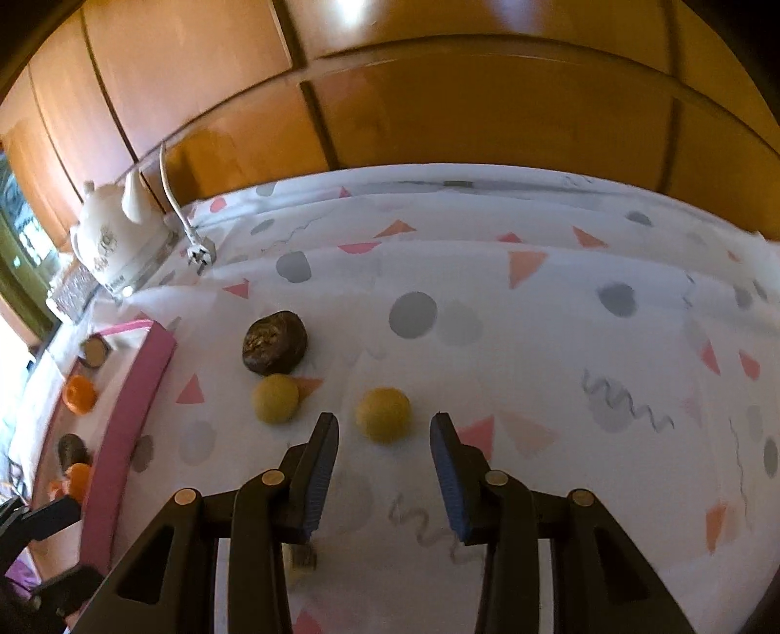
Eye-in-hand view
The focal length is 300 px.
Q1. Which is further into the scene, the pink-edged tray or the round yellow-brown fruit at pixel 383,414?
A1. pink-edged tray

Q2. narrower than 6cm, the round yellow-brown fruit at pixel 383,414?
A2. Yes

